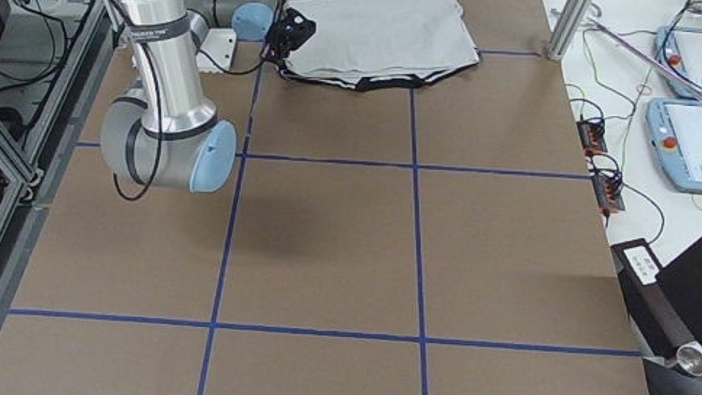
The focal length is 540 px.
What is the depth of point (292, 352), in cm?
99.5
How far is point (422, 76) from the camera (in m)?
1.398
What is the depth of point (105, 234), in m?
1.135
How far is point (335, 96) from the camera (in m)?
1.365
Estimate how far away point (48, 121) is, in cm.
225.9
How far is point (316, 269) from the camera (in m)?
1.087
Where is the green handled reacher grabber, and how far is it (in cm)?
(656, 66), 153.8 cm
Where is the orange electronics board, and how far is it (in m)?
(592, 138), 1.381 m
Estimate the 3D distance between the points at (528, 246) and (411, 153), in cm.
33.0
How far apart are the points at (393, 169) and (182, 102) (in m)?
0.593
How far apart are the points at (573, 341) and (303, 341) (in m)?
0.505
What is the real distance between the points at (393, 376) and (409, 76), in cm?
76.2
